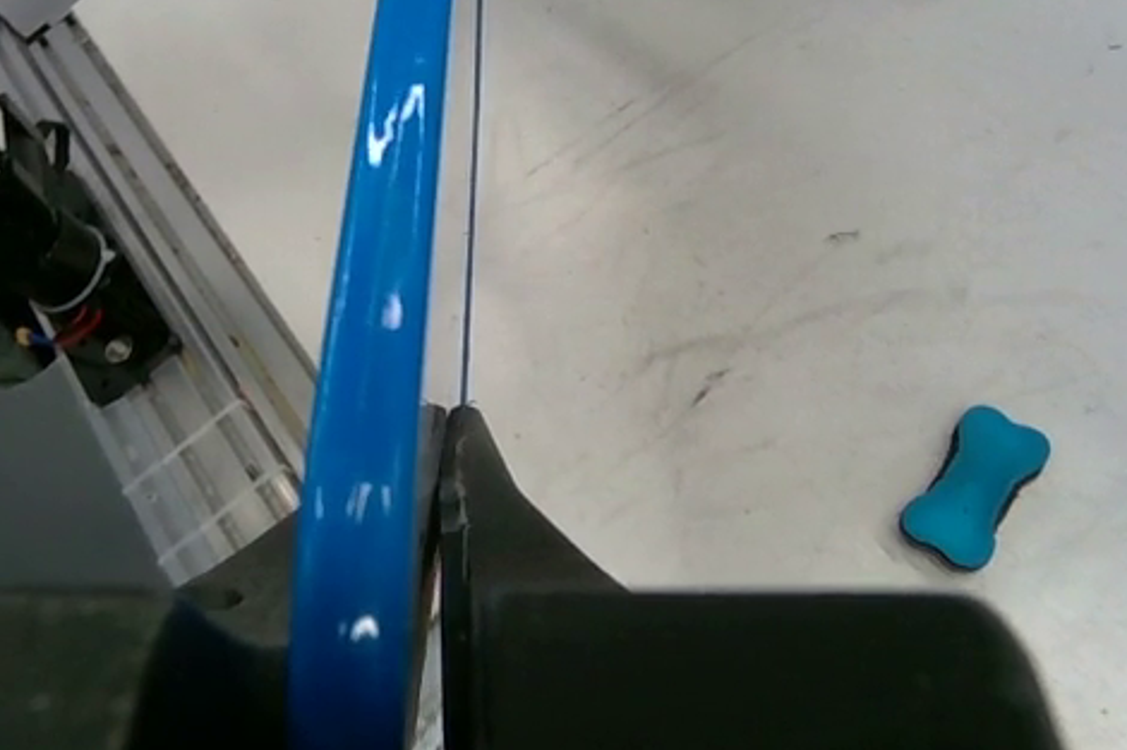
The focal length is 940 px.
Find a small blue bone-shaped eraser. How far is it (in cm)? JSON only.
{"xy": [998, 454], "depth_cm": 41.8}
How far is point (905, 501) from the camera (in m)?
0.44
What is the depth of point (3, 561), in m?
0.58
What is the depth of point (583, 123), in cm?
58.6
